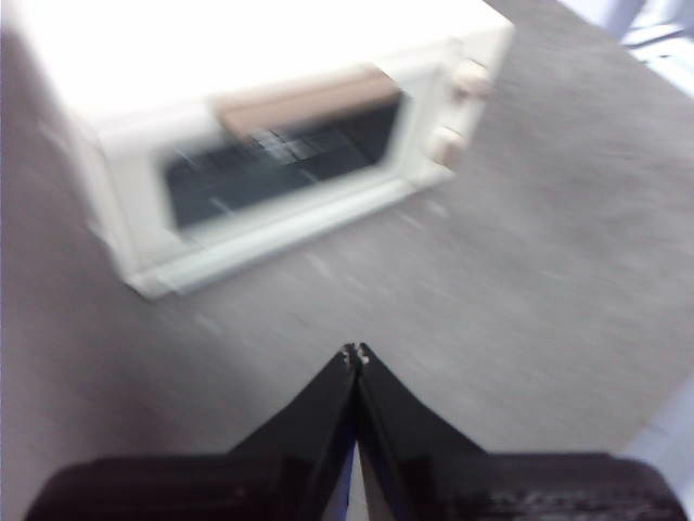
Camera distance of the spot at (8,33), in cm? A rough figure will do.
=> ~63 cm
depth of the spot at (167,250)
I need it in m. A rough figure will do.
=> ~0.40 m
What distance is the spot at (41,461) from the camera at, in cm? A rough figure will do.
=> ~36 cm
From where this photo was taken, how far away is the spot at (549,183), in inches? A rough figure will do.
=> ~25 in
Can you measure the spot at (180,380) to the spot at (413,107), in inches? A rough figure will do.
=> ~12 in
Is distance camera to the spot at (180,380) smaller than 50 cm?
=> yes
